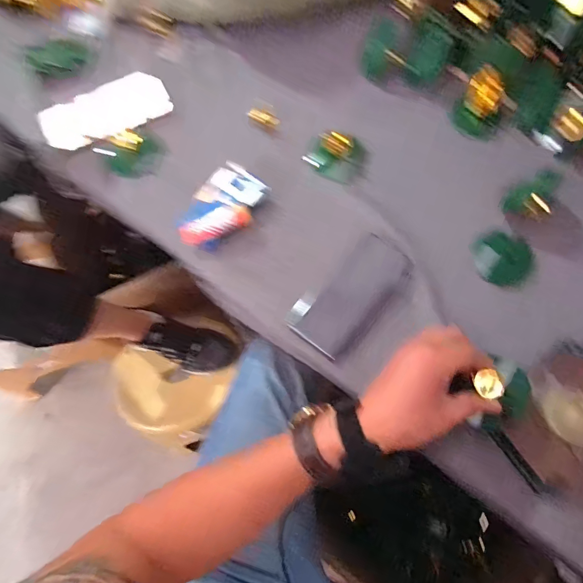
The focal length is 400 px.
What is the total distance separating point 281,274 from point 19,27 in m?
0.65

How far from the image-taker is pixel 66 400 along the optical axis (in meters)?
1.24

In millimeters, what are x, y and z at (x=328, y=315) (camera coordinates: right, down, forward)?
(48, 31, 464)

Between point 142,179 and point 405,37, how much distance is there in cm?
42.3

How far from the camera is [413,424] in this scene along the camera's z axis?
310 mm

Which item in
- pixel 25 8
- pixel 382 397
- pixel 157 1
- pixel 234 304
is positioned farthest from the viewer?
pixel 25 8

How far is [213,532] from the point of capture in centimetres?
33.7

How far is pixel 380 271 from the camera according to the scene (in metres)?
0.47

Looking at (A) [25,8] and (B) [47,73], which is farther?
(A) [25,8]

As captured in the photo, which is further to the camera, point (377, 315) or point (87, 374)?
point (87, 374)

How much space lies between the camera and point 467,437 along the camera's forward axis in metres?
0.39

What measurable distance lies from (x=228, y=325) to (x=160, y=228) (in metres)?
0.30

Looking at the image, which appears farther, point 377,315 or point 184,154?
point 184,154

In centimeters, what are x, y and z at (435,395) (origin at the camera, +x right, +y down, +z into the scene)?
(12.5, 9.0, 31.5)

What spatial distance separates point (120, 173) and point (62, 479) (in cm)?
99.9

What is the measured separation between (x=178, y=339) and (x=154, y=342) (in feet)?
0.14

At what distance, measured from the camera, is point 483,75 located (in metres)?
0.53

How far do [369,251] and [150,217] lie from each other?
1.042 feet

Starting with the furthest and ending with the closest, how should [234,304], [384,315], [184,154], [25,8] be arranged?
[25,8]
[184,154]
[234,304]
[384,315]

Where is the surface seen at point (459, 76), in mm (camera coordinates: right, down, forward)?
(251, -308, 584)

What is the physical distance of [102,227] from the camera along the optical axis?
109.0 centimetres

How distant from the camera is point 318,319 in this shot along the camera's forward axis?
18.23 inches

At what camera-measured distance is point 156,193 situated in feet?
2.02
